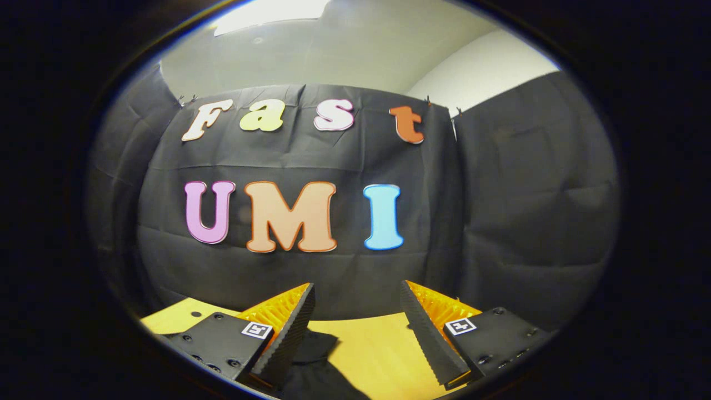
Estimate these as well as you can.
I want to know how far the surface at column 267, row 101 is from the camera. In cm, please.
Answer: 68.9
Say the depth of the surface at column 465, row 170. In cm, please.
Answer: 91.9
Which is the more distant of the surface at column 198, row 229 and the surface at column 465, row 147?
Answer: surface at column 465, row 147
